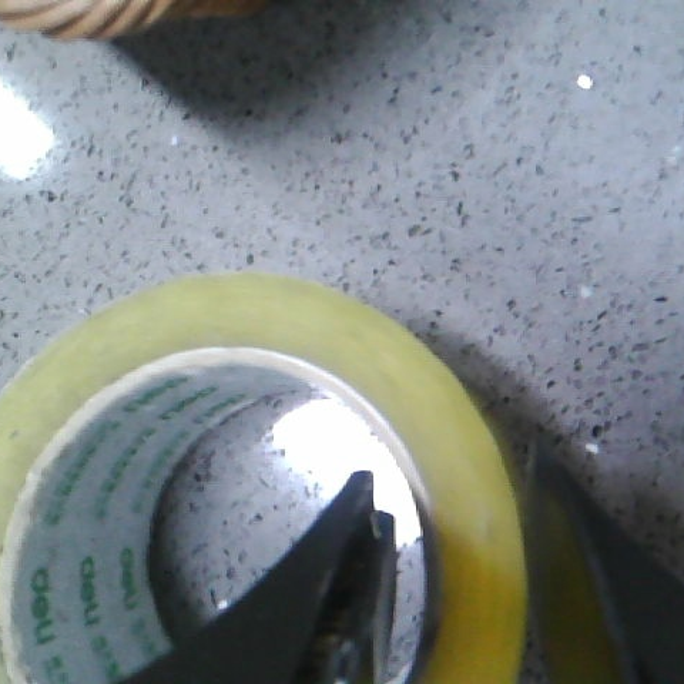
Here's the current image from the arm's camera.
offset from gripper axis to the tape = left 3 inches and up 0 inches
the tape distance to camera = 5 inches
